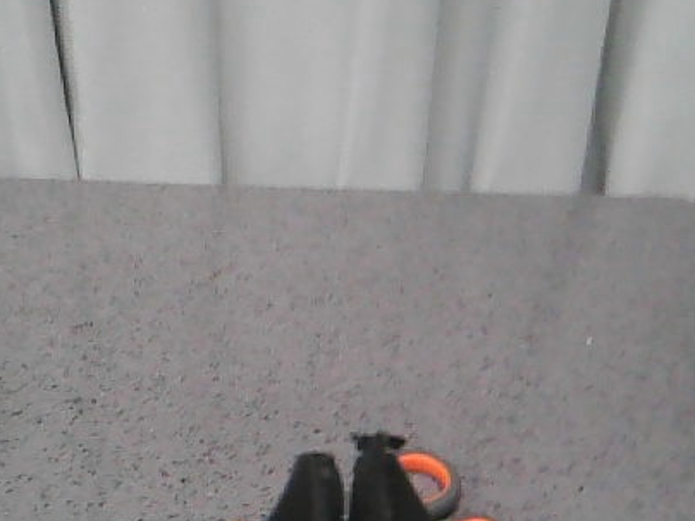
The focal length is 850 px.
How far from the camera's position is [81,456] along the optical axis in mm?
411

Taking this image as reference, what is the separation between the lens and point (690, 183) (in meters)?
0.689

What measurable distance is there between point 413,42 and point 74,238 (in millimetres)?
270

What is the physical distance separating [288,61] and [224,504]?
1.099 feet

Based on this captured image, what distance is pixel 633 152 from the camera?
0.672 metres

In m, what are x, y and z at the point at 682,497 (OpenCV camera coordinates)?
(0.167, 0.118, 0.424)

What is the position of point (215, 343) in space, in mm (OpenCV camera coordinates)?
(-77, 48, 492)

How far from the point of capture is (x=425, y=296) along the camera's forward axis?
55.2 centimetres

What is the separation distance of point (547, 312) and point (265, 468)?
22.8 cm

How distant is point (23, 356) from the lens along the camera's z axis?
467mm

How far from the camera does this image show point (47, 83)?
1.936ft

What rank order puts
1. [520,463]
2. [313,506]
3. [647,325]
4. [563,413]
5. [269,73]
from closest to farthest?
1. [313,506]
2. [520,463]
3. [563,413]
4. [647,325]
5. [269,73]

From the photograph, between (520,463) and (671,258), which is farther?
(671,258)

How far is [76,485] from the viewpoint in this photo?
0.396 metres

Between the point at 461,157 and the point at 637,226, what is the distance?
0.478ft

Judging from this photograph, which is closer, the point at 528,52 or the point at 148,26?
the point at 148,26

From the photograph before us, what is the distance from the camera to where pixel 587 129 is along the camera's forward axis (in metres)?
0.671

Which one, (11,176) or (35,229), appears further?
(11,176)

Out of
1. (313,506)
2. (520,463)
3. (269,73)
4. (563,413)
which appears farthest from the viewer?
(269,73)

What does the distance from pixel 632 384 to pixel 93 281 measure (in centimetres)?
33.2

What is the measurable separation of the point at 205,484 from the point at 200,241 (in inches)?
8.51

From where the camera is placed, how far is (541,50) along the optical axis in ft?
2.028

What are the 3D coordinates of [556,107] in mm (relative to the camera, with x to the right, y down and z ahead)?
(160, -117, 650)
